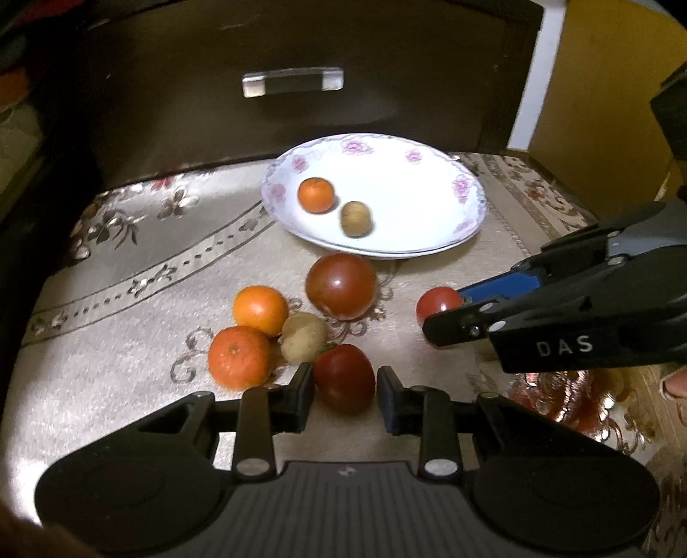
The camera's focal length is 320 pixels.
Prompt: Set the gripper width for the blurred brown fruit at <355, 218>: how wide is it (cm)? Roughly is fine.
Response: about 2cm

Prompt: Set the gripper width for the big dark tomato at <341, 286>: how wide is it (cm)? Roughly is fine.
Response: about 4cm

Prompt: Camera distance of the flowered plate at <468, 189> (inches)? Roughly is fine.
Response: about 10in

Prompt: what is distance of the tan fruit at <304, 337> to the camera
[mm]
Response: about 164mm

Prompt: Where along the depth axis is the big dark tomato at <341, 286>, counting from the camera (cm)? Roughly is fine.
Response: about 17cm

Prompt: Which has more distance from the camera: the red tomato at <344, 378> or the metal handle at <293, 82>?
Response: the metal handle

